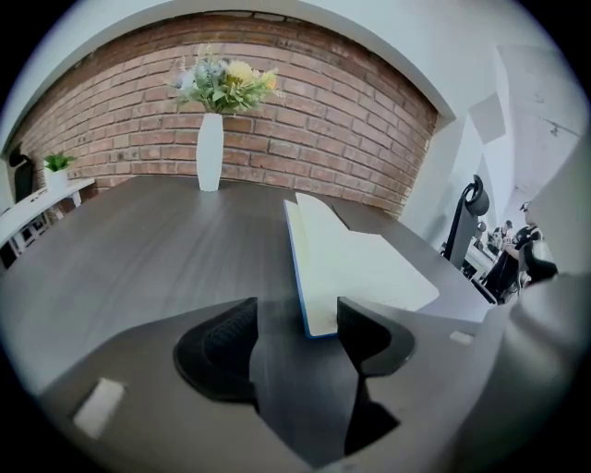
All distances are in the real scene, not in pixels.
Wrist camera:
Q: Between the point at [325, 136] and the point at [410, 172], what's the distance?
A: That's roughly 55.5 cm.
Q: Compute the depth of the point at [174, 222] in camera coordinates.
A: The camera is 21.0 cm from the point at [174, 222].
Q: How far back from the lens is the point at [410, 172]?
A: Its depth is about 62.3 cm.
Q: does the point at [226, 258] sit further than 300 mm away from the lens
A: no
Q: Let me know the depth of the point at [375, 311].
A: Depth: 6.1 cm.
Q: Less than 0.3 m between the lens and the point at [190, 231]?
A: yes
